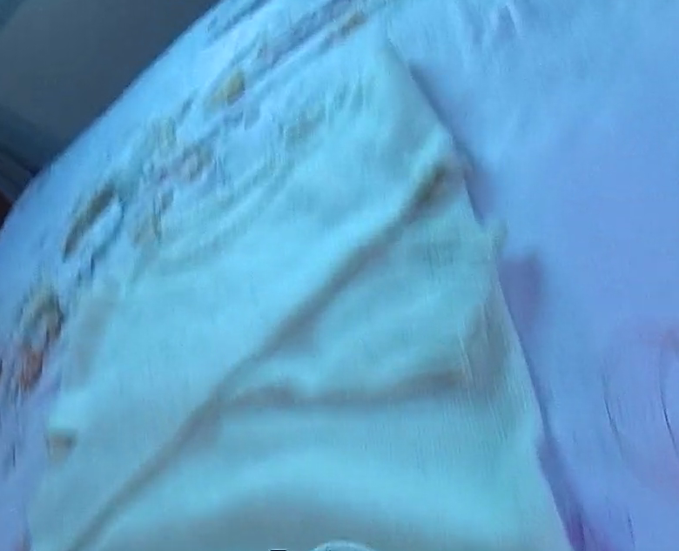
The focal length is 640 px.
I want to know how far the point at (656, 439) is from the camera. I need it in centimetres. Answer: Around 19 cm
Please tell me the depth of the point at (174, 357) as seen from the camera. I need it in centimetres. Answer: Around 42 cm
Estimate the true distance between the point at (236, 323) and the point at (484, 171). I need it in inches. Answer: Around 7 in
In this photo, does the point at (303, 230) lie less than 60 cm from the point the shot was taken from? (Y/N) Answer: Y
